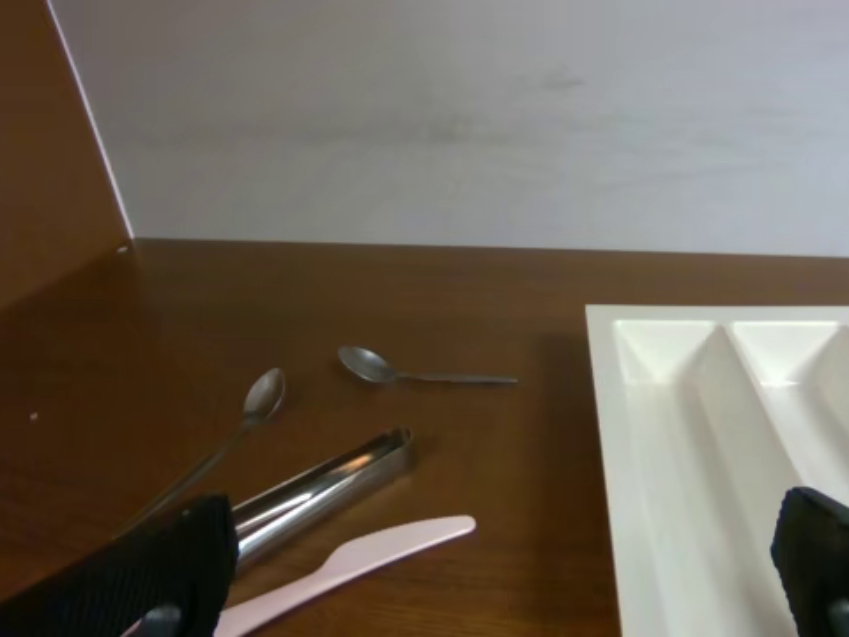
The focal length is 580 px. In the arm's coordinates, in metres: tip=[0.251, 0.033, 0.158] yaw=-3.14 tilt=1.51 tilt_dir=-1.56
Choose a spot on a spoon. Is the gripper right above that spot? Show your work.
Spoon: at (359, 360)
Going straight down, the gripper lands: below the image
Gap right in the image ≈ -0.115 m
Gap up in the image ≈ 0.285 m
Image right, in the arm's axes = (cos(yaw), sin(yaw)) = (cos(-3.14), sin(-3.14)) = (-1.000, -0.002)
Image up, in the arm's axes = (-sin(yaw), cos(yaw)) = (0.002, -1.000)
Move = gap right * image right + gap up * image up = -0.115 * (-1.000, -0.002) + 0.285 * (0.002, -1.000) = (0.116, -0.285) m
Goal = tip + move = (0.251, 0.033) + (0.116, -0.285) = (0.367, -0.252) m
Distance to move = sqrt(0.116^2 + (-0.285)^2) = 0.308 m
Lined up (within 0.02 m)? 0.308 >= 0.02, so no
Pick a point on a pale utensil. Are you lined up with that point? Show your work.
Pale utensil: at (395, 542)
Going straight down, the gripper lands: below the image
Gap right in the image ≈ -0.062 m
Gap up in the image ≈ 0.134 m
Image right, in the arm's axes = (cos(yaw), sin(yaw)) = (cos(-3.14), sin(-3.14)) = (-1.000, -0.002)
Image up, in the arm's axes = (-sin(yaw), cos(yaw)) = (0.002, -1.000)
Move = gap right * image right + gap up * image up = -0.062 * (-1.000, -0.002) + 0.134 * (0.002, -1.000) = (0.062, -0.134) m
Goal = tip + move = (0.251, 0.033) + (0.062, -0.134) = (0.313, -0.101) m
Distance to move = sqrt(0.062^2 + (-0.134)^2) = 0.148 m
Lined up (within 0.02 m)? 0.148 >= 0.02, so no
